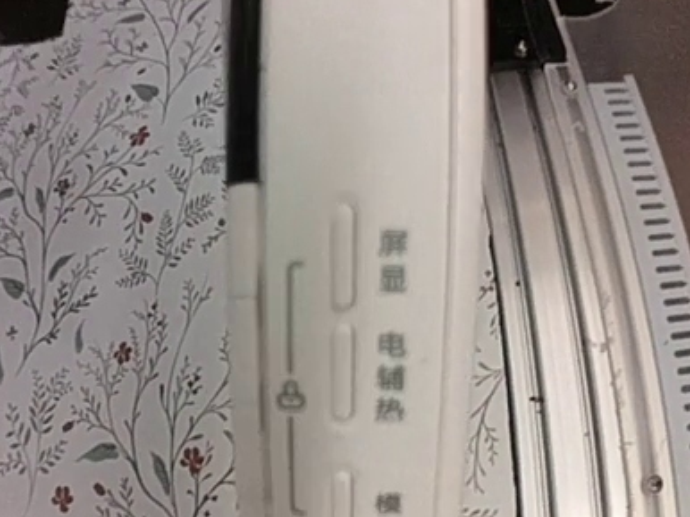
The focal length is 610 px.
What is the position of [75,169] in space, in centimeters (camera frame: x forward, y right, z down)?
(46.0, -21.9, -7.3)

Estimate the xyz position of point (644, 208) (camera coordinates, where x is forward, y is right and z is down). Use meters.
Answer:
(0.362, 0.194, -0.032)

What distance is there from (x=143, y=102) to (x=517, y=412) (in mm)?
373

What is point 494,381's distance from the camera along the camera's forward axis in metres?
0.333

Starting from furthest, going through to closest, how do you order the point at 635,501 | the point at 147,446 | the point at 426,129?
the point at 147,446 > the point at 635,501 > the point at 426,129

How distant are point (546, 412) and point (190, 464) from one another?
208 mm

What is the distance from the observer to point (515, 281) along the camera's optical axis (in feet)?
1.172

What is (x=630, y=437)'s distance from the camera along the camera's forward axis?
0.303 metres

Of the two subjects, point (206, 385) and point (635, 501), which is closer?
point (635, 501)

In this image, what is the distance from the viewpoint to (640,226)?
0.357m

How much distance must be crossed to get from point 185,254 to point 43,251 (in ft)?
0.409

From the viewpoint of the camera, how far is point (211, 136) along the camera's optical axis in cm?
44.7

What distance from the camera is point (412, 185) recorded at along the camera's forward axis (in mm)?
54

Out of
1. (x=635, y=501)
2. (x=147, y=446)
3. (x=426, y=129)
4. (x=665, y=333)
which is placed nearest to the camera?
(x=426, y=129)

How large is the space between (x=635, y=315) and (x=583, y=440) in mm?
82

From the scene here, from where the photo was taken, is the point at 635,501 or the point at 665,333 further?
the point at 665,333

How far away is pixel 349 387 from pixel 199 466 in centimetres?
31.5

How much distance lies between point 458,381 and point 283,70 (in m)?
0.033

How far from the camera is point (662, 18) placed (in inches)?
16.97

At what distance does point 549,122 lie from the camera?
0.402m

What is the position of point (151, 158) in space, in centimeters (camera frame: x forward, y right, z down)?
(44.9, -14.9, -7.7)

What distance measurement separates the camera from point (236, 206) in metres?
0.056

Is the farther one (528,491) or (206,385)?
(206,385)
